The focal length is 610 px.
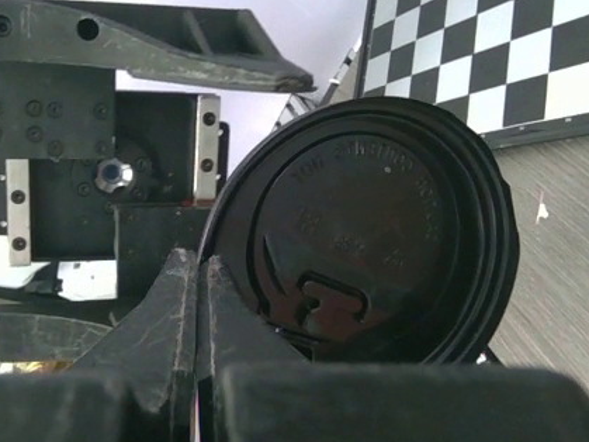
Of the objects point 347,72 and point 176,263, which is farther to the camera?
point 347,72

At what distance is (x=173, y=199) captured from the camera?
0.853 ft

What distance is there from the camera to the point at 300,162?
0.493 ft

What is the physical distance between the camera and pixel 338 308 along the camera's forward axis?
0.159m

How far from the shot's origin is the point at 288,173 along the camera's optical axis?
15.0 cm

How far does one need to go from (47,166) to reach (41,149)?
13mm

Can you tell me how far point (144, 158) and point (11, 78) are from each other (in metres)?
0.062

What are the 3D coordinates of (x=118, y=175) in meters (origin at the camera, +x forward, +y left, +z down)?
(0.247, 0.074, -0.019)

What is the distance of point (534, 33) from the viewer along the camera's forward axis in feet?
1.553

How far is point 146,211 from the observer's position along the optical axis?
0.246m

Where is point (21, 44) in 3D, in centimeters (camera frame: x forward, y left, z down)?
(20.2, 9.6, -6.2)

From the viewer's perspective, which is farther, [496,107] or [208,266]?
[496,107]

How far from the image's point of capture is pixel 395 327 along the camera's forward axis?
0.548 feet

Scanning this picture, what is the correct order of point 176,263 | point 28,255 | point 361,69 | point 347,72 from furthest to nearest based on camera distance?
point 347,72 > point 361,69 > point 28,255 > point 176,263

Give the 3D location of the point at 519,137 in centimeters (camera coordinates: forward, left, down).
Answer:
(46.6, -16.2, -6.2)

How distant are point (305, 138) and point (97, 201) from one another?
130 mm

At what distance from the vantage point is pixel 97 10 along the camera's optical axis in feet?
0.693

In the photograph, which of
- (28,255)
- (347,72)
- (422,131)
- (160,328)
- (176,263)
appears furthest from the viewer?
(347,72)

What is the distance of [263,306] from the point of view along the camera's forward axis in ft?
0.505

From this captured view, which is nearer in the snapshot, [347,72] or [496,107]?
[496,107]

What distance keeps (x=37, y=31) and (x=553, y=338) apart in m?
0.380

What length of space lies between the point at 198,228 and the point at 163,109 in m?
0.053

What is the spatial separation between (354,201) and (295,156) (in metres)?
0.019
